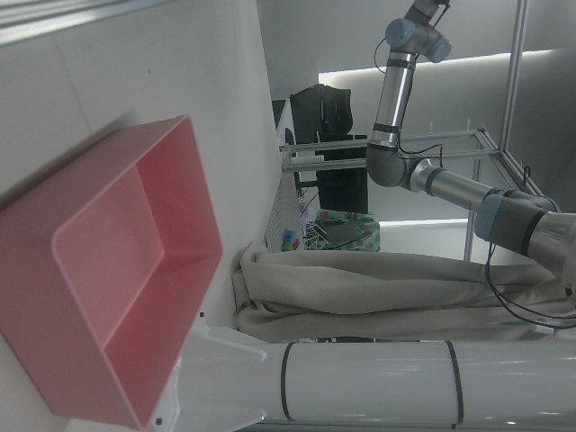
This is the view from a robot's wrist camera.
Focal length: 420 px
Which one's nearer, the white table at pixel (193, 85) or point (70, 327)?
point (70, 327)

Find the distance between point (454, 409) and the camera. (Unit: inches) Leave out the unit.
20.1

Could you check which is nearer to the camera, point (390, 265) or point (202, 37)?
point (202, 37)

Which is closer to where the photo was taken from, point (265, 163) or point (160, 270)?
point (160, 270)

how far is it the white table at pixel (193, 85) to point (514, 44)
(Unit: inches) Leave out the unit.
41.8

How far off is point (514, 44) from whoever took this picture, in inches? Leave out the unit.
50.4

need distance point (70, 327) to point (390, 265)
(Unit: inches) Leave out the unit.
30.5

